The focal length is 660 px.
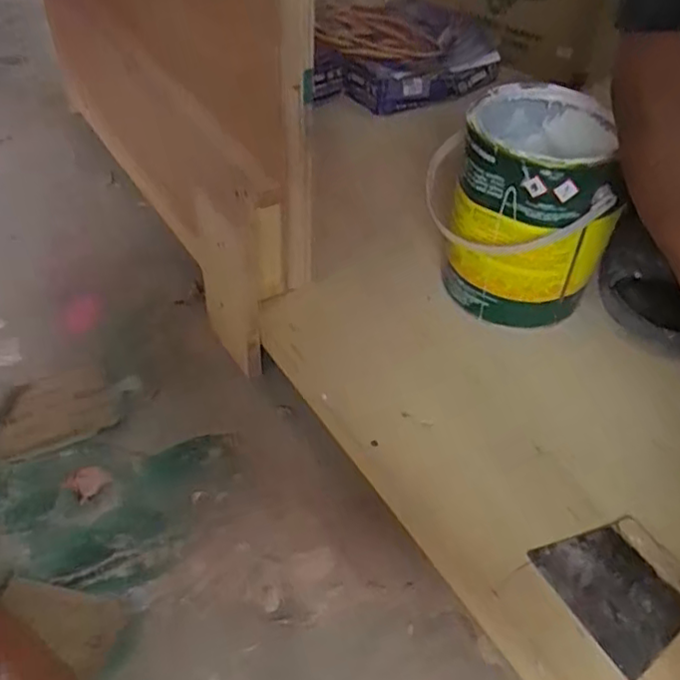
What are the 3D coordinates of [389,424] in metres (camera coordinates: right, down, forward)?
(0.048, 0.081, 0.631)

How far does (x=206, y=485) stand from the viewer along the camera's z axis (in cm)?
68.8

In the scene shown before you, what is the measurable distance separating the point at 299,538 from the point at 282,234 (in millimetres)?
322

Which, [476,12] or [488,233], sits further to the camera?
[476,12]

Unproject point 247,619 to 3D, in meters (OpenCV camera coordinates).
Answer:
(-0.084, 0.254, 0.595)

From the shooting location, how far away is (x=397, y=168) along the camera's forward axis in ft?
3.990

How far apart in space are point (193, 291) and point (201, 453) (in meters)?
0.252

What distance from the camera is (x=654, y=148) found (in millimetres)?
502

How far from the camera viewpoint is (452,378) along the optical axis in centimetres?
66.2

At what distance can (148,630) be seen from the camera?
0.584 m

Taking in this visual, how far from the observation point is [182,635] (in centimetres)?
58.3

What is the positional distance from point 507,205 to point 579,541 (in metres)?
0.311

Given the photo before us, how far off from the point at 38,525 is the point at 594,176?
0.628 meters

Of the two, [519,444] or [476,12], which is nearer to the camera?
[519,444]

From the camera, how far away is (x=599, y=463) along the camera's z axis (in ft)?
1.960

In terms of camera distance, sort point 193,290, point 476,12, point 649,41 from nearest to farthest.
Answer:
point 649,41
point 193,290
point 476,12

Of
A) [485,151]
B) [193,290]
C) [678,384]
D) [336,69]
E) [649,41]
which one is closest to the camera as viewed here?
[649,41]

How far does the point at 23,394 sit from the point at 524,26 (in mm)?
931

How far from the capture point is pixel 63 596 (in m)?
0.602

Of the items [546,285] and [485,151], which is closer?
[485,151]

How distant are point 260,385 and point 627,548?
1.407 feet

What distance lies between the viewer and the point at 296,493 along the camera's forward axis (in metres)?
0.691

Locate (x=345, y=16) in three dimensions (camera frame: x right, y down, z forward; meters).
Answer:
(0.010, -0.618, 1.251)
